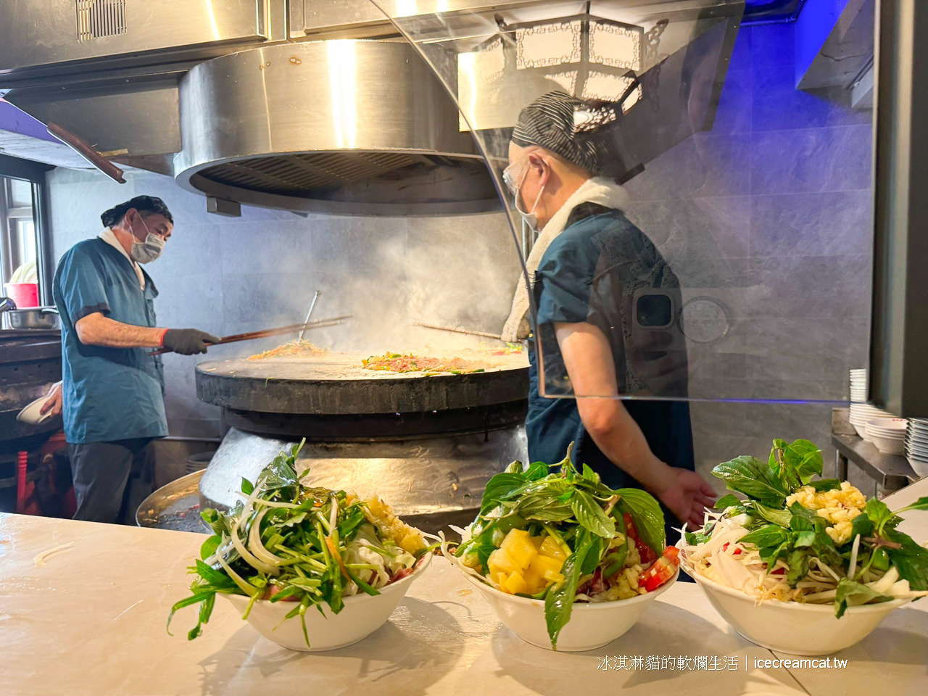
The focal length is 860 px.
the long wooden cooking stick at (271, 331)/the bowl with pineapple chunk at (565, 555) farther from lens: The long wooden cooking stick
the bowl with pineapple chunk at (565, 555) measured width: 177 mm
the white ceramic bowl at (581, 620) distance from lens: 689 mm
